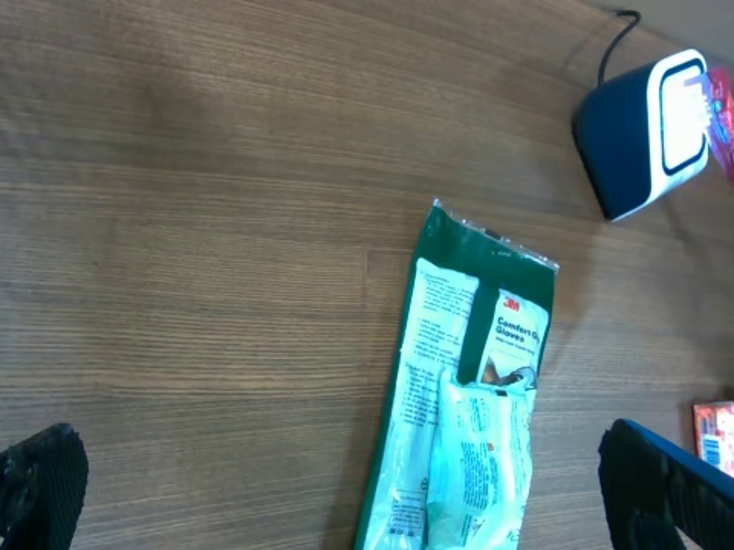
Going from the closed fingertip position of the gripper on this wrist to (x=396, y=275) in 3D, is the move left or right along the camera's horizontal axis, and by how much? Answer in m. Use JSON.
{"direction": "right", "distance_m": 0.026}

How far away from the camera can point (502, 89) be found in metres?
0.436

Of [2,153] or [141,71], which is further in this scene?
[141,71]

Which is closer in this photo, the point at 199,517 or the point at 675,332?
the point at 199,517

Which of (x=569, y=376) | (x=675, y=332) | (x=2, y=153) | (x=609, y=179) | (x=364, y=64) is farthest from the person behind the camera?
(x=675, y=332)

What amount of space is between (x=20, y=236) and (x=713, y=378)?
0.604 m

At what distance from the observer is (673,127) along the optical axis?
1.354 feet

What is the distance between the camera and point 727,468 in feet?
1.530

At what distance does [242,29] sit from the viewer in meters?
0.334

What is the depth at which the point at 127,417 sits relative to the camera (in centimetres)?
26.9

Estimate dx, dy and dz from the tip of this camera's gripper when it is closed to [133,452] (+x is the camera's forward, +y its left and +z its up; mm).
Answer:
(173, 124, -65)

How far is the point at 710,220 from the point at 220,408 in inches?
21.38

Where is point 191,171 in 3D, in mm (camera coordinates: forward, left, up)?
(305, 109, 64)

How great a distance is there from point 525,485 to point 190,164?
0.980ft

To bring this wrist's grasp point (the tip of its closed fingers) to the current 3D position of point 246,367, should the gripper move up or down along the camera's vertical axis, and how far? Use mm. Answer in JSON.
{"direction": "down", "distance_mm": 23}

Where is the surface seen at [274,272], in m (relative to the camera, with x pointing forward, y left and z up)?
(0.320, 0.060, 0.002)

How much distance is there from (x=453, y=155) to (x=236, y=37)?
0.183 meters

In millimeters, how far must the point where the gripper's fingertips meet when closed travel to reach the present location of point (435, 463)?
252

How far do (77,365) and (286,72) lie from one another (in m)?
0.231

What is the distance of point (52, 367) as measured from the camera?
25.6 centimetres

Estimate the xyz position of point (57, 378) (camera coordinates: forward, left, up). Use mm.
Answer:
(257, 166, -55)

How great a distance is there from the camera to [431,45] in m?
0.408

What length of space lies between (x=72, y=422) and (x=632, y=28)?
62.0 centimetres

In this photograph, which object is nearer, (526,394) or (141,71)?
(141,71)

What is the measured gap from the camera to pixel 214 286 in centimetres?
30.1

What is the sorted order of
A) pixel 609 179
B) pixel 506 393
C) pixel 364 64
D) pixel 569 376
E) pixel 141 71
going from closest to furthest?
pixel 141 71
pixel 506 393
pixel 364 64
pixel 569 376
pixel 609 179

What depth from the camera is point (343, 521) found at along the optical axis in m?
0.315
